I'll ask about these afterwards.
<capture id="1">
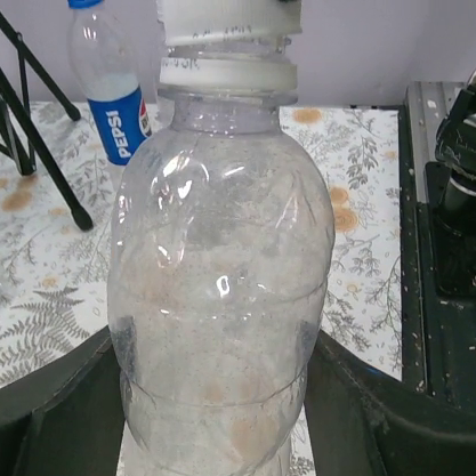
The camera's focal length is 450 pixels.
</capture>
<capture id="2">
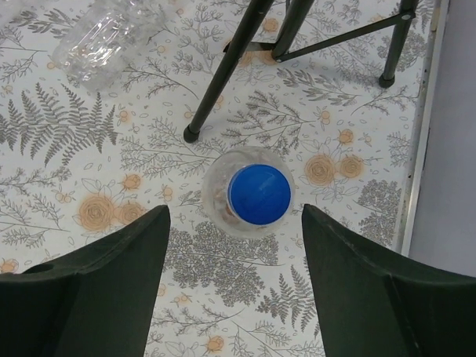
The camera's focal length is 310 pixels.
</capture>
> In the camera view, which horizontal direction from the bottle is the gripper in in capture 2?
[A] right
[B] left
[A]
